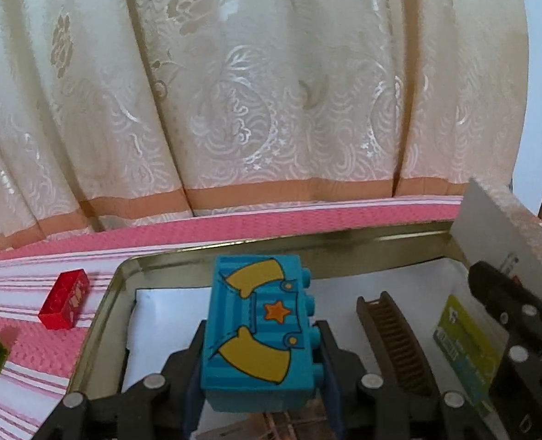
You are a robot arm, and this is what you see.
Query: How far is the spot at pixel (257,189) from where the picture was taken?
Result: 347 millimeters
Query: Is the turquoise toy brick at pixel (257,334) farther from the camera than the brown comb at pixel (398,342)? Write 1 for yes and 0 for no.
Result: 0
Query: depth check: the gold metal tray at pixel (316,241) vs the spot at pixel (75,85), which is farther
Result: the spot at pixel (75,85)
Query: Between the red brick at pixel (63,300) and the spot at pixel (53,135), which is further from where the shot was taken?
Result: the spot at pixel (53,135)
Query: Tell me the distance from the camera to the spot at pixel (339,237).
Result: 208 millimeters
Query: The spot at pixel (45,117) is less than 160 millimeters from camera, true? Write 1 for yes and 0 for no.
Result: 0
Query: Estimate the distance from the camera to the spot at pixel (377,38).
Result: 245 millimeters
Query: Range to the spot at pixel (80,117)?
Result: 276 millimeters
